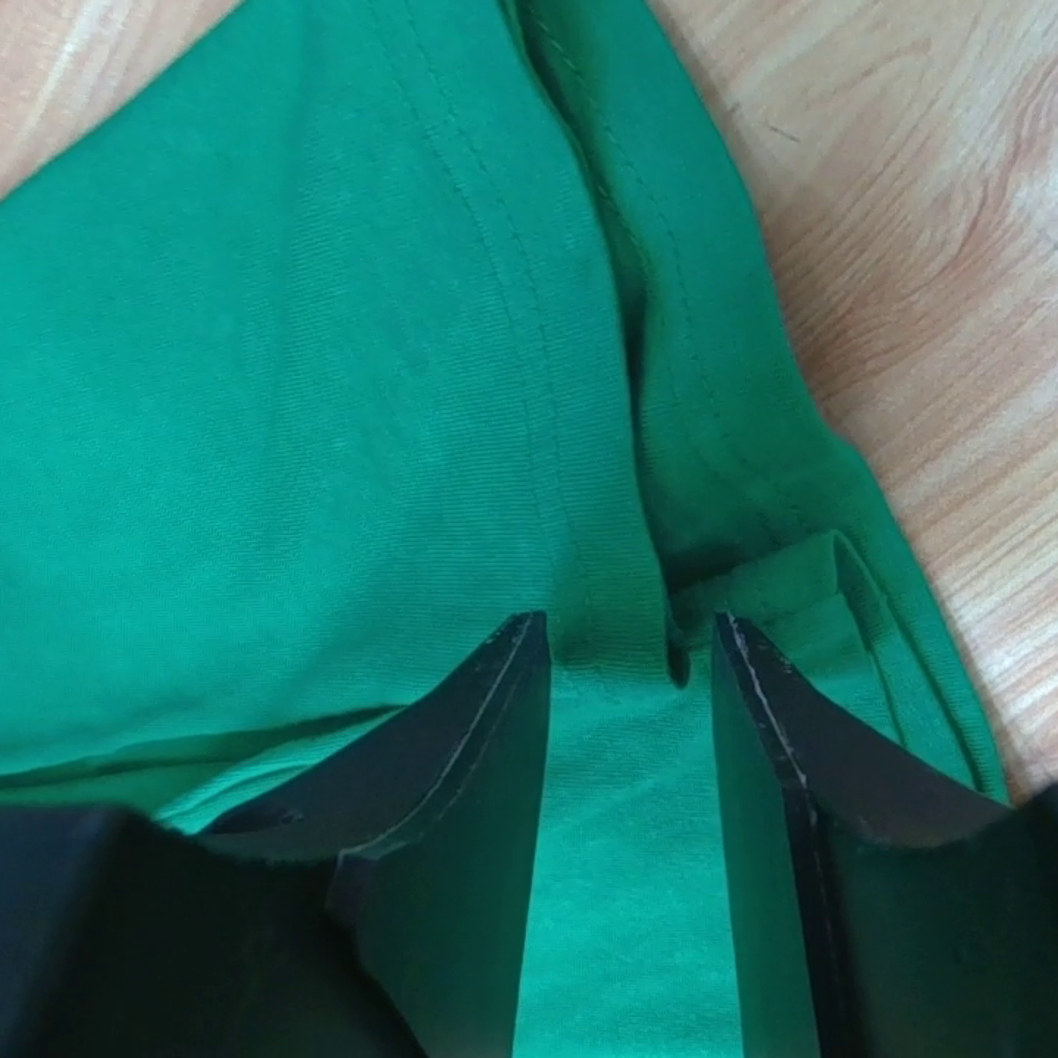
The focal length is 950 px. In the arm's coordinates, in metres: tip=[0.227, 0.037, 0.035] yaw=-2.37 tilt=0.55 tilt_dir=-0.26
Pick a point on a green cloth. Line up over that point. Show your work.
Green cloth: pixel (331, 387)
Going straight down, the gripper lands at: (649, 599)
Offset right in the image: about -0.059 m
Offset up in the image: about 0.031 m
Image right, in the arm's axes = (cos(yaw), sin(yaw)) = (cos(-2.37), sin(-2.37)) = (-0.717, -0.697)
Image up, in the arm's axes = (-sin(yaw), cos(yaw)) = (0.697, -0.717)
Move = offset right * image right + offset up * image up = -0.059 * (-0.717, -0.697) + 0.031 * (0.697, -0.717) = (0.064, 0.019) m
Goal = tip + move = (0.227, 0.037) + (0.064, 0.019) = (0.291, 0.056) m
Distance to move = sqrt(0.064^2 + 0.019^2) = 0.067 m
Lined up already (within 0.02 m)? 0.067 >= 0.02, so no
